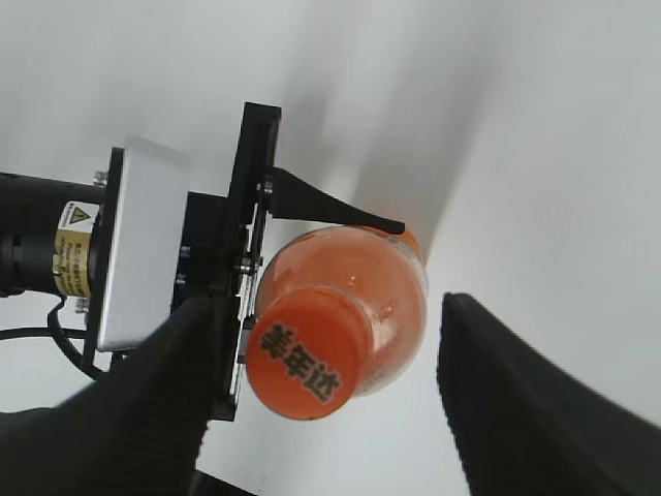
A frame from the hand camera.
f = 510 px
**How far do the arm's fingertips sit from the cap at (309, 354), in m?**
Roughly 0.007 m.

